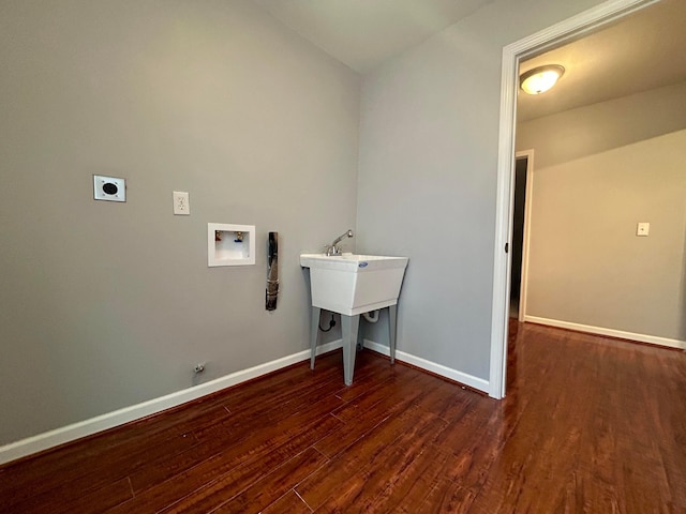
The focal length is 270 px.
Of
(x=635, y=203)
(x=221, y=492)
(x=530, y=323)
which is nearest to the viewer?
(x=221, y=492)

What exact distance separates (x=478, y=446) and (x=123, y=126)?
2.19 metres

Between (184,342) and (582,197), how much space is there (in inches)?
152

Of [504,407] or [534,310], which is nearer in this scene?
[504,407]

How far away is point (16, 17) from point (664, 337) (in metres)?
4.78

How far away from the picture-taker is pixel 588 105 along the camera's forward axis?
287 cm

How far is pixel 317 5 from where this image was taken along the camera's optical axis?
165cm

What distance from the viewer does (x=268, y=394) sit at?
64.6 inches

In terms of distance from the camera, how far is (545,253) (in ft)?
10.4

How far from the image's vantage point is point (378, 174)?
2.24 meters

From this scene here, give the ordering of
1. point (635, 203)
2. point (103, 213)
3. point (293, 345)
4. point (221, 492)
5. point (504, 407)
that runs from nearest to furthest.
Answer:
point (221, 492)
point (103, 213)
point (504, 407)
point (293, 345)
point (635, 203)

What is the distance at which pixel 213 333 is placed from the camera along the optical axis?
5.31ft

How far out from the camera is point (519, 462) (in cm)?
115

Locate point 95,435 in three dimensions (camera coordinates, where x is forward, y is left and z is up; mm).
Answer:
(1257, 1136, -821)

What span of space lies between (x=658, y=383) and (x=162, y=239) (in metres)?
3.23

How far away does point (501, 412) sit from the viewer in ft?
4.91

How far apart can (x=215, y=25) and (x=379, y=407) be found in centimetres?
233

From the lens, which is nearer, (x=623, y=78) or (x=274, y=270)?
(x=274, y=270)

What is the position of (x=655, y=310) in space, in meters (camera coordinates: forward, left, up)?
(2.58, -2.94, -0.50)

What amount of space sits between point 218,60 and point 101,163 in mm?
849

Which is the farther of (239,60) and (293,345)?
(293,345)

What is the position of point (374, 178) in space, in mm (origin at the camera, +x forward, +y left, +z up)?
(2268, -262, 654)

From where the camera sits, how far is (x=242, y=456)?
3.80 feet
